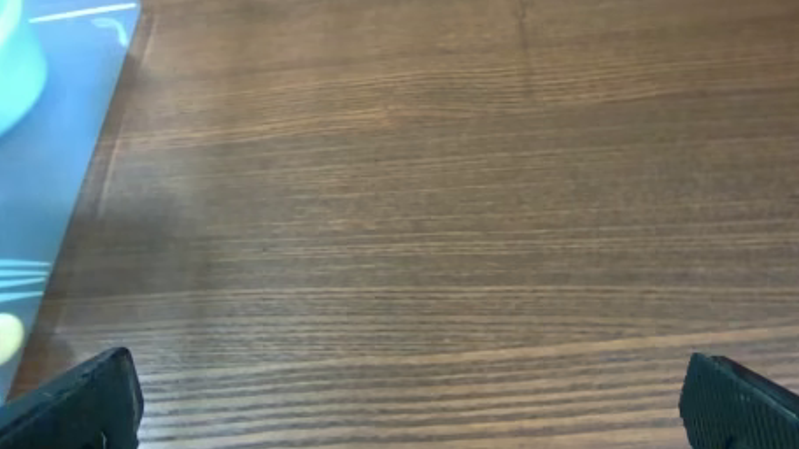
The distance from the fingertips to the container seen at (4,2) is 24.4 cm.
